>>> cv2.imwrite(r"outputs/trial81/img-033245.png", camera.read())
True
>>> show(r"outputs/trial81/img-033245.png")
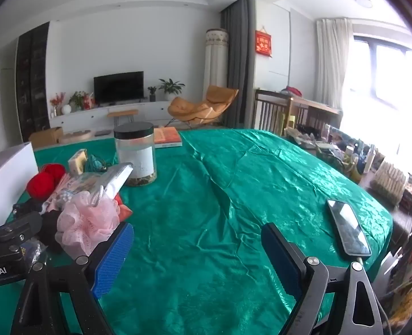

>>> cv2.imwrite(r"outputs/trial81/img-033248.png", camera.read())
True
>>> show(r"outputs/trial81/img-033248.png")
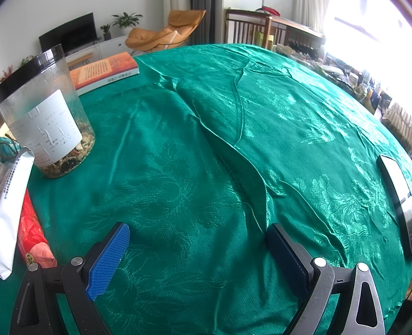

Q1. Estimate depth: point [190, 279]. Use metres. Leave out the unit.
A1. 0.09

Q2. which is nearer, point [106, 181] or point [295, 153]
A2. point [106, 181]

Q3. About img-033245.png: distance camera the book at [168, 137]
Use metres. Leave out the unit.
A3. 0.57

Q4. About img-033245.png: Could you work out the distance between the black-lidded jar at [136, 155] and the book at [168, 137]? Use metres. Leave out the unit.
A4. 0.27

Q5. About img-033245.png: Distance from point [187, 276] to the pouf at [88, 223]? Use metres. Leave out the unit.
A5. 0.13

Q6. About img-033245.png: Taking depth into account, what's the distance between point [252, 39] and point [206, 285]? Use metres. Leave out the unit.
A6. 2.75

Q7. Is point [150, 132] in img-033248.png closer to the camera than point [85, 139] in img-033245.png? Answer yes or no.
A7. yes

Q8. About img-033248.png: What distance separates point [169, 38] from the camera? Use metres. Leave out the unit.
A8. 1.31

